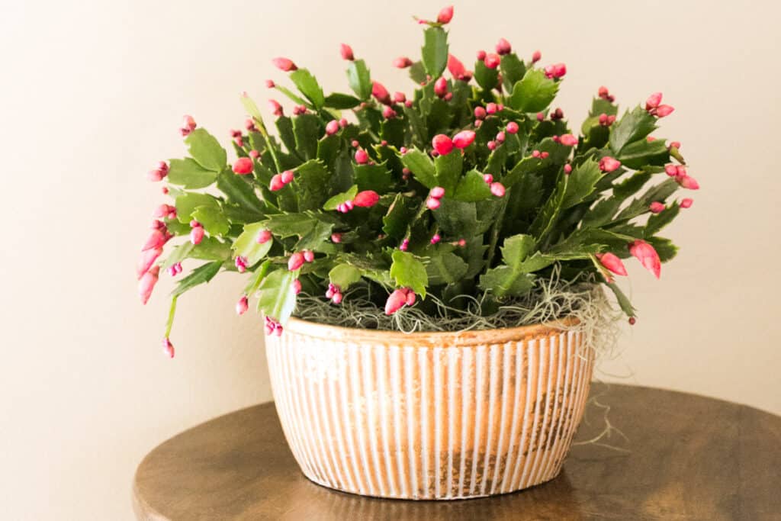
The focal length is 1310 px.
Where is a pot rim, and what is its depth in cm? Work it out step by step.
Pixel: (428, 335)
Endpoints: (287, 330), (578, 321)
Apparent size = sqrt((578 - 287)^2 + (330 - 321)^2) = 291 px
Actual size: about 18.9 cm
Distance from the camera = focal length * actual size / apparent size = 1310 * 18.9 / 291 = 85.1 cm
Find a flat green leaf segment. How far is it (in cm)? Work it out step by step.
Pixel: (278, 295)
Endpoints: (275, 319), (280, 269)
Apparent size = sqrt((280 - 275)^2 + (319 - 269)^2) = 50 px
Actual size: about 3.1 cm
Distance from the camera = focal length * actual size / apparent size = 1310 * 3.1 / 50 = 81.2 cm
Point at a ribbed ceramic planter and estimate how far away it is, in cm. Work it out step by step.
Pixel: (429, 408)
Endpoints: (278, 405), (582, 410)
Apparent size = sqrt((582 - 278)^2 + (410 - 405)^2) = 304 px
Actual size: about 20.2 cm
Distance from the camera = focal length * actual size / apparent size = 1310 * 20.2 / 304 = 87.0 cm
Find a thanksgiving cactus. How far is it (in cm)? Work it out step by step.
Pixel: (419, 188)
Endpoints: (157, 210), (684, 164)
Apparent size = sqrt((684 - 157)^2 + (210 - 164)^2) = 529 px
Actual size: about 34.9 cm
Distance from the camera = focal length * actual size / apparent size = 1310 * 34.9 / 529 = 86.4 cm
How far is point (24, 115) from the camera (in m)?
1.007
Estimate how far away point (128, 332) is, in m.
1.072
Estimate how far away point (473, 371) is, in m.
0.846
